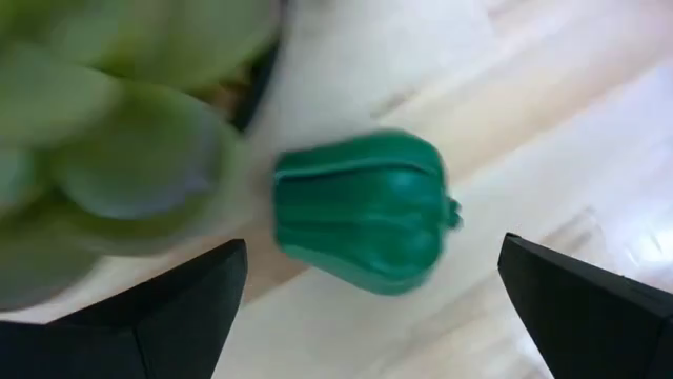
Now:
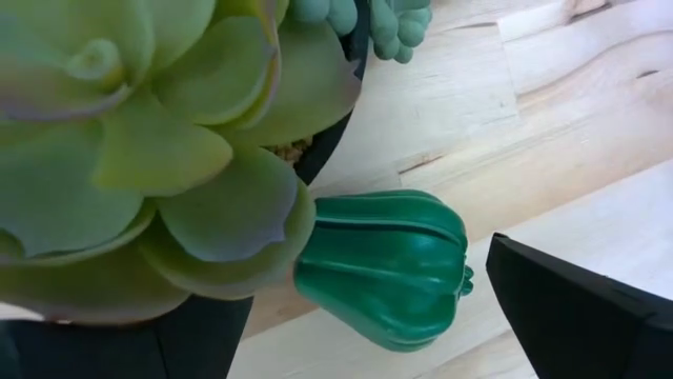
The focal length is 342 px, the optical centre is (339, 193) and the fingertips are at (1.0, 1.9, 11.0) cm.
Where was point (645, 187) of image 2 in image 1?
[641, 95]
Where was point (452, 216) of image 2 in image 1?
[428, 148]
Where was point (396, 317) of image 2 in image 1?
[385, 261]
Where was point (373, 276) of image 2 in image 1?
[355, 222]
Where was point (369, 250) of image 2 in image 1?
[344, 196]
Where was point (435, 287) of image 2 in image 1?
[418, 223]
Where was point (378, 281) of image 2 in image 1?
[360, 227]
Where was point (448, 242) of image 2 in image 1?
[425, 175]
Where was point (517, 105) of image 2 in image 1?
[491, 24]
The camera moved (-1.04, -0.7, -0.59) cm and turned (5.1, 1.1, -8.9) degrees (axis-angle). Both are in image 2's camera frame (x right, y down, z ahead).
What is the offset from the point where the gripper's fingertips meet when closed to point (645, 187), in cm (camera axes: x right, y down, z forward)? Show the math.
In image 1: (641, 95)
Lens distortion: small, but the shift is too small to rely on once the turn is undone
Estimated depth ≈ 16.6 cm
Right of the camera = (x - centre x) * depth / focal length = (645 - 339) * 16.6 / 342 = 14.9 cm
Down from the camera = (y - centre y) * depth / focal length = (187 - 193) * 16.6 / 342 = -0.3 cm
From the fingertips = (right, down, depth) - fingertips = (14.9, -0.3, 16.6) - (1.0, 1.9, 11.0) = (13.9, -2.2, 5.6) cm
Between the fingers? no
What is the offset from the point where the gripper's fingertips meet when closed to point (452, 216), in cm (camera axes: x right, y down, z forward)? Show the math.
In image 1: (428, 148)
Lens distortion: small
Corrected for the turn = (428, 148) rotated by (-5.1, -1.1, 8.9) degrees = (424, 192)
Shift in x = 424 - 452 = -28 px
Pixels from centre = 424 - 339 = 85 px
Depth = (focal length * move right - pixels from centre * move ahead) / shift = (342 * (-1.04) - 85 * (-0.59)) / (-28) = (-355.68 - (-50.15)) / (-28) = -305.53 / (-28) = 10.9 cm
Right of the camera = (x - centre x) * depth / focal length = (452 - 339) * 10.9 / 342 = 3.6 cm
Down from the camera = (y - centre y) * depth / focal length = (216 - 193) * 10.9 / 342 = 0.7 cm
From the fingertips = (right, down, depth) - fingertips = (3.6, 0.7, 10.9) - (1.0, 1.9, 11.0) = (2.6, -1.2, -0.1) cm
Between the fingers? maybe
